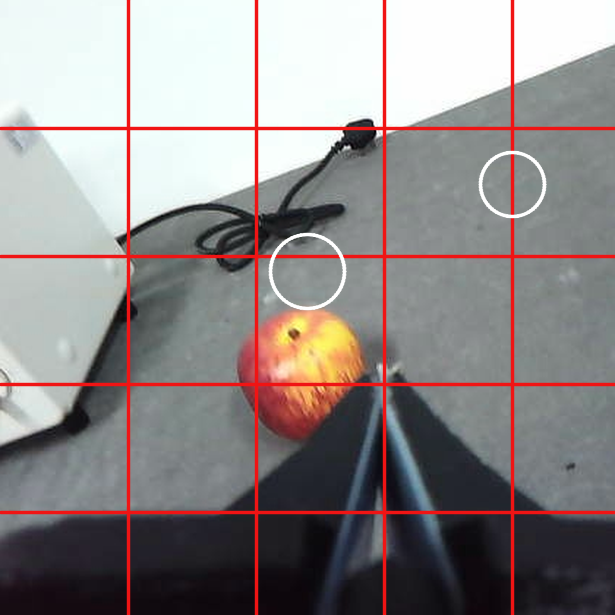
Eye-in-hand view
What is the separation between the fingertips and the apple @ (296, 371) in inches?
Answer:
9.5 inches.
